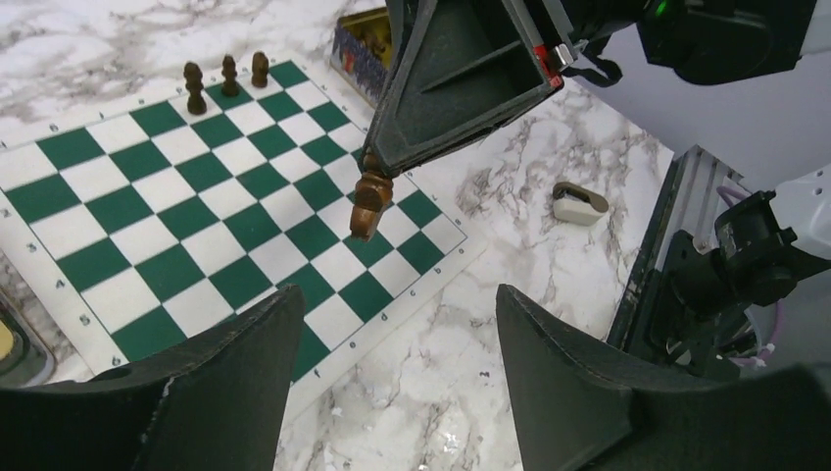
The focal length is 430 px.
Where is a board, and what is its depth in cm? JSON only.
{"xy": [174, 210], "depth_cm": 35.9}
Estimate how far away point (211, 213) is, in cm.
36.8
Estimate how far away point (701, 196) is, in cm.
63.4
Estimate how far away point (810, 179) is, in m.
0.374
